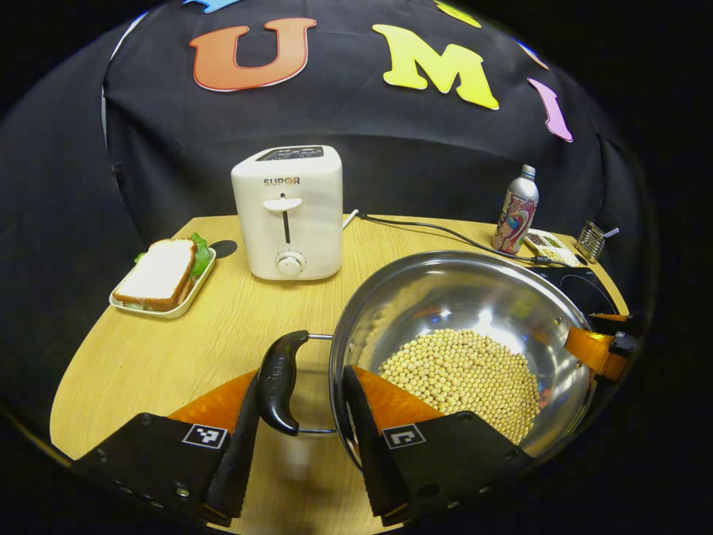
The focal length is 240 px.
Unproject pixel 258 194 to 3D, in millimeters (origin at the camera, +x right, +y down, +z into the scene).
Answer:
(-92, -82, 205)

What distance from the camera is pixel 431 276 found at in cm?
22.8

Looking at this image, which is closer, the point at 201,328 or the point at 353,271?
the point at 201,328

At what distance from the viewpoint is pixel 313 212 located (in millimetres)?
231

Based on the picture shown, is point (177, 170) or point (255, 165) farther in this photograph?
point (177, 170)

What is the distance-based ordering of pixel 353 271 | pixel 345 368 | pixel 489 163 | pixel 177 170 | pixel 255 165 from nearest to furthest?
1. pixel 345 368
2. pixel 255 165
3. pixel 353 271
4. pixel 177 170
5. pixel 489 163

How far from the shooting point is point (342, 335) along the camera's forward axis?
0.505 feet

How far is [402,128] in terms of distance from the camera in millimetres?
467

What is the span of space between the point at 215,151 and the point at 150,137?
0.200 meters

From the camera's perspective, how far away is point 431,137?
19.14 inches

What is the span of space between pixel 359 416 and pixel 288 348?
6.7 cm

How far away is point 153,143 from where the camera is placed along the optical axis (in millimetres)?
333

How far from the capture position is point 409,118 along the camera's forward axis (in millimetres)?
454

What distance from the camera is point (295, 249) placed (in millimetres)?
253

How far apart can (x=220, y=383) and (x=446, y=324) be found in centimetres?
23.7

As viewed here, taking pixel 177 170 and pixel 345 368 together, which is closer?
pixel 345 368

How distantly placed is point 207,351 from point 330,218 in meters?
0.202

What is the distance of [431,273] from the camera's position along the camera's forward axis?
227 mm

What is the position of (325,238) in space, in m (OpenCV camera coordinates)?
(-0.033, -0.036, 0.255)

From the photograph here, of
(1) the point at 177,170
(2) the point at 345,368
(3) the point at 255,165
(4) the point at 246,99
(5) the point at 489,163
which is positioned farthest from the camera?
(5) the point at 489,163

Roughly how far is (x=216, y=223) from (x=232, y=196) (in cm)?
12.3

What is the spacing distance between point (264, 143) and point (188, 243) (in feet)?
1.053

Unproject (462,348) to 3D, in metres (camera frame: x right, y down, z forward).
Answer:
(0.116, 0.094, 0.222)
